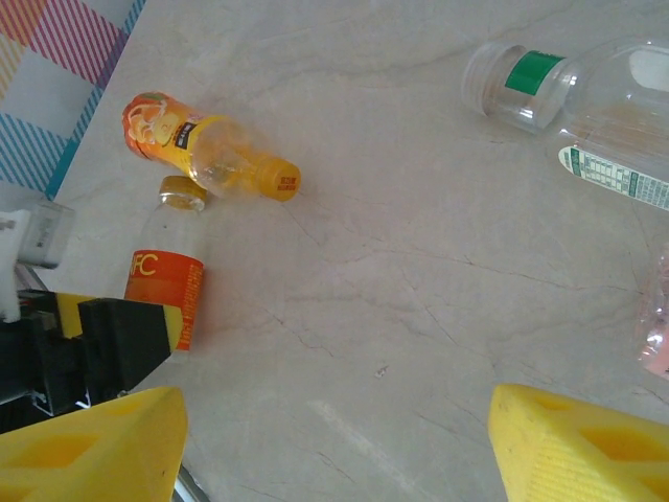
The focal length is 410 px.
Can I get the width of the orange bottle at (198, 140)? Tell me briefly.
Best guess: 5.9 centimetres.

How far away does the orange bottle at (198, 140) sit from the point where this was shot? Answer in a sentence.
The depth is 31.9 centimetres.

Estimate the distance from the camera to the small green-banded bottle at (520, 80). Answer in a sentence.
It's 21.6 centimetres away.

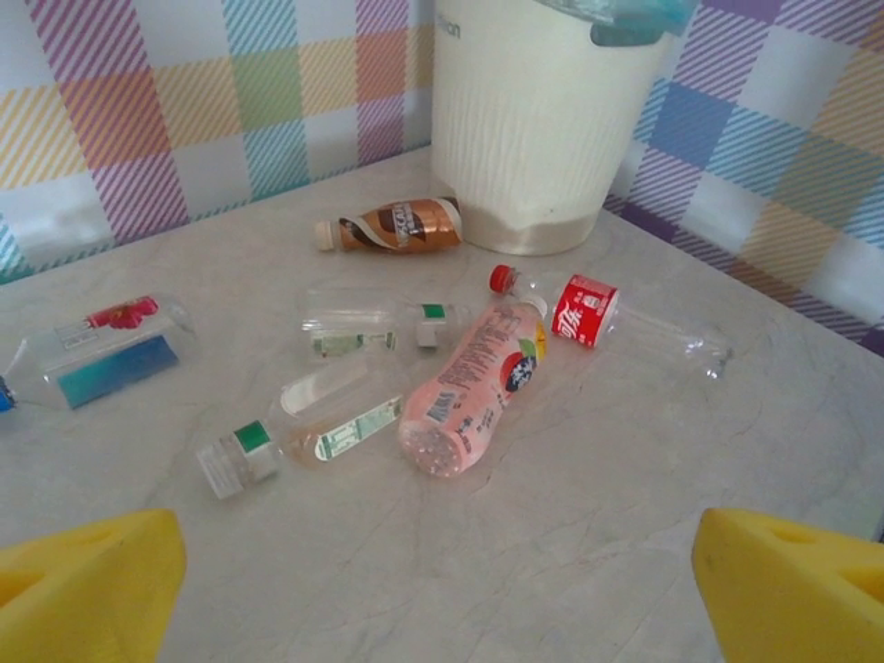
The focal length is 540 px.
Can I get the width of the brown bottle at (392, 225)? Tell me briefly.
Best guess: 5.4 centimetres.

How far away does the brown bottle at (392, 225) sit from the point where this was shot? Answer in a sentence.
The depth is 60.0 centimetres.

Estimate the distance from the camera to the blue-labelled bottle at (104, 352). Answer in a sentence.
It's 43.4 centimetres away.

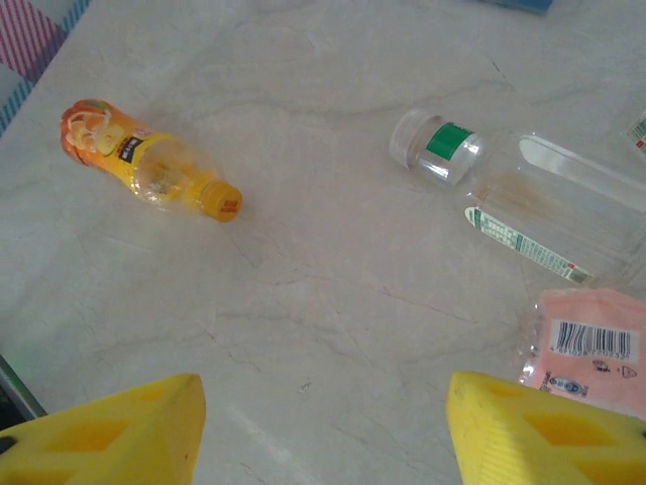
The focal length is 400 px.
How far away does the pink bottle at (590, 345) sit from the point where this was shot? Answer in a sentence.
The depth is 18.5 centimetres.

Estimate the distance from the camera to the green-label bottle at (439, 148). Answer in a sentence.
It's 25.3 centimetres away.

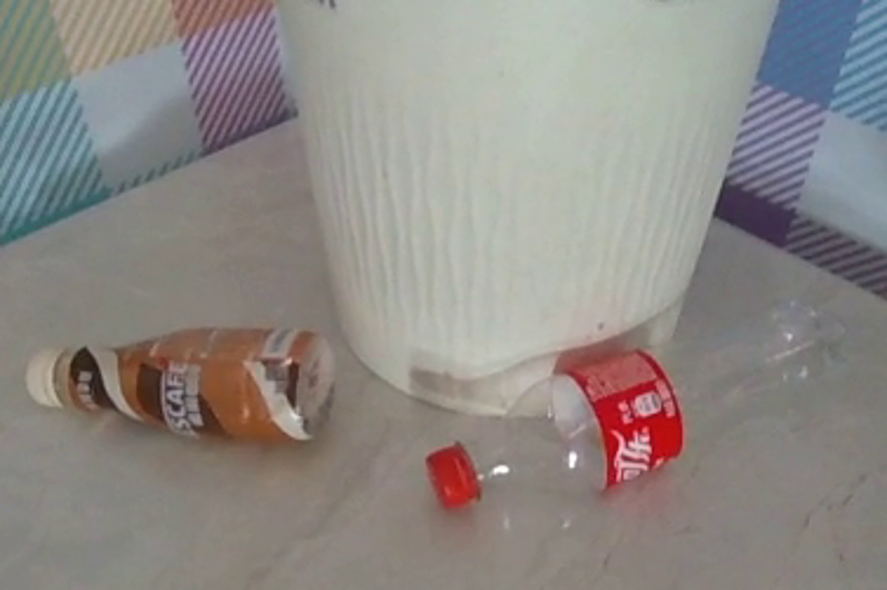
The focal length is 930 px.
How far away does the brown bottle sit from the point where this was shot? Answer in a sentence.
The depth is 47.2 centimetres.

